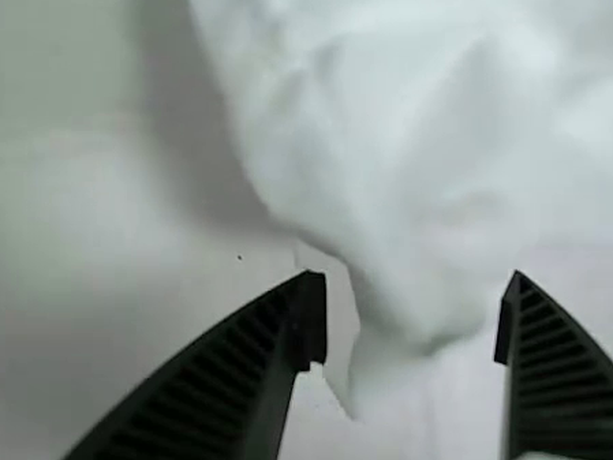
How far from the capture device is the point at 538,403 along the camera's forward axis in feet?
0.299

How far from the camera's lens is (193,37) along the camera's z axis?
0.145 m

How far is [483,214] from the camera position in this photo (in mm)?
161

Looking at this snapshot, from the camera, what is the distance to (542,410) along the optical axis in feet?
0.294

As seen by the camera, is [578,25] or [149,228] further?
[149,228]

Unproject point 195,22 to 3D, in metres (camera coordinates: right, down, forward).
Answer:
(-0.025, -0.048, 0.143)

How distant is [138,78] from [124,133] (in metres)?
0.015

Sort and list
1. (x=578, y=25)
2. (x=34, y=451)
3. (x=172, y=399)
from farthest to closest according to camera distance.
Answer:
(x=34, y=451) > (x=578, y=25) > (x=172, y=399)

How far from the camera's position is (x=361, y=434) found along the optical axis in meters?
0.208

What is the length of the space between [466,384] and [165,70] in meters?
0.130

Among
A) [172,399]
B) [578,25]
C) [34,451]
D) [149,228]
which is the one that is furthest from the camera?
[34,451]

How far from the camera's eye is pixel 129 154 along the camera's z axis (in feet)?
0.525

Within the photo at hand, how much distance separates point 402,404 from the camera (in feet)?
0.657

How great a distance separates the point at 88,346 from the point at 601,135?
15.7 cm

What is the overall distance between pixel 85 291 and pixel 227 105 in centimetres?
7.1

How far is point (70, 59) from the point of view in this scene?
0.149m

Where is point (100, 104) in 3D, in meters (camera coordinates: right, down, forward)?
(-0.050, -0.031, 0.154)

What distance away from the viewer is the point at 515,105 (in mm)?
149

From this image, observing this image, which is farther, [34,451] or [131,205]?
[34,451]

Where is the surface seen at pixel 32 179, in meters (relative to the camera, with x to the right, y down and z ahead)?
(-0.070, -0.013, 0.165)

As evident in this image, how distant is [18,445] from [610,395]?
191 millimetres
